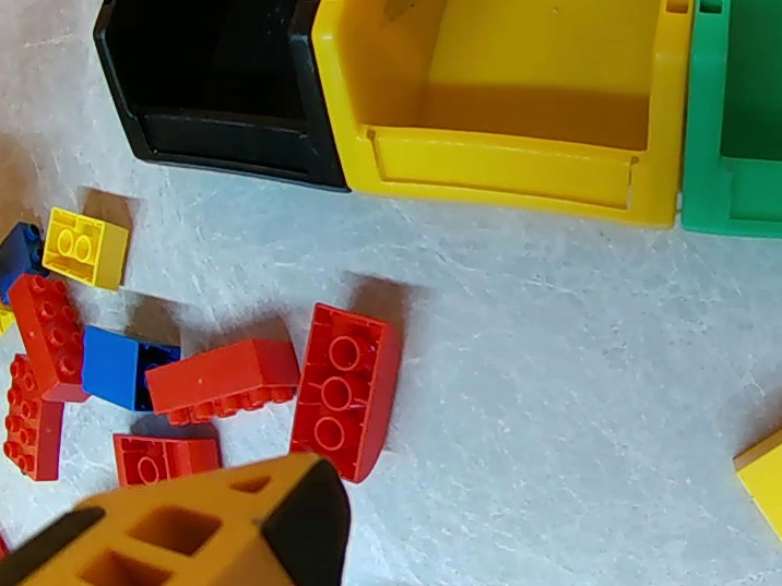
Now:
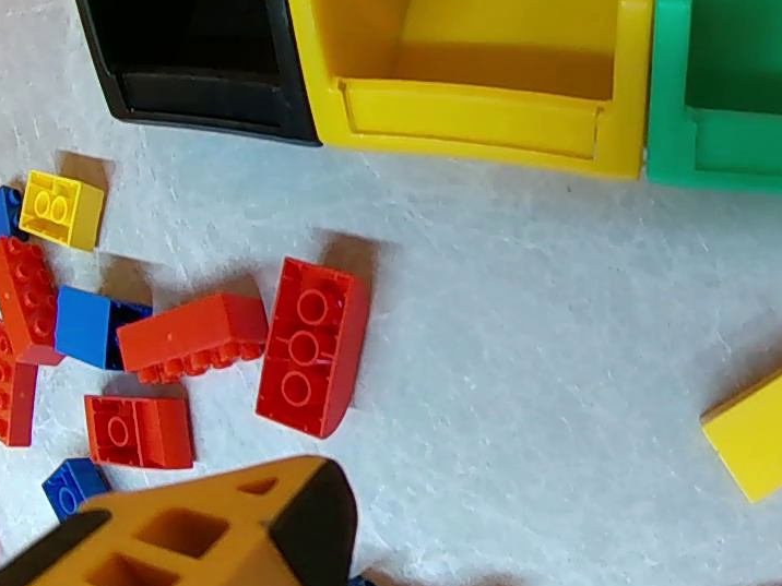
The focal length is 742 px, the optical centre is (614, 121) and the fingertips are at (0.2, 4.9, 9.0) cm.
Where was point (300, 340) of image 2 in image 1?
[333, 386]
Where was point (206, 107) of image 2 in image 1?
[232, 151]
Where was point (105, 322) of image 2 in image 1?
[133, 363]
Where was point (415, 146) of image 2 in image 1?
[446, 194]
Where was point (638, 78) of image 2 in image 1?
[673, 129]
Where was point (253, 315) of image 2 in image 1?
[284, 359]
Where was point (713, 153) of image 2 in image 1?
[748, 202]
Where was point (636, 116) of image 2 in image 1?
[670, 165]
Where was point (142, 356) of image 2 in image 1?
[172, 399]
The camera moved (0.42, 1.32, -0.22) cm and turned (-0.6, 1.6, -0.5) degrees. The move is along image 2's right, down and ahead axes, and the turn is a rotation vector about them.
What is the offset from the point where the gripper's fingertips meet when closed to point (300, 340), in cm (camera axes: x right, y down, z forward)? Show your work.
Same point in image 1: (333, 386)
Lens distortion: too large to triangulate
Depth ≈ 24.8 cm
Right of the camera ≈ -11.8 cm
Down from the camera ≈ 8.2 cm
From the fingertips = (right, down, depth) − fingertips = (-11.8, 8.2, 24.8) − (0.2, 4.9, 9.0) = (-12.0, 3.3, 15.8) cm
Between the fingers? no
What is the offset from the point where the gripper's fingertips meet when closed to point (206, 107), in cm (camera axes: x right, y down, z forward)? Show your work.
Same point in image 1: (232, 151)
Lens distortion: too large to triangulate
Depth ≈ 26.2 cm
Right of the camera ≈ -16.4 cm
Down from the camera ≈ -0.6 cm
From the fingertips = (right, down, depth) − fingertips = (-16.4, -0.6, 26.2) − (0.2, 4.9, 9.0) = (-16.6, -5.5, 17.2) cm
Between the fingers? no
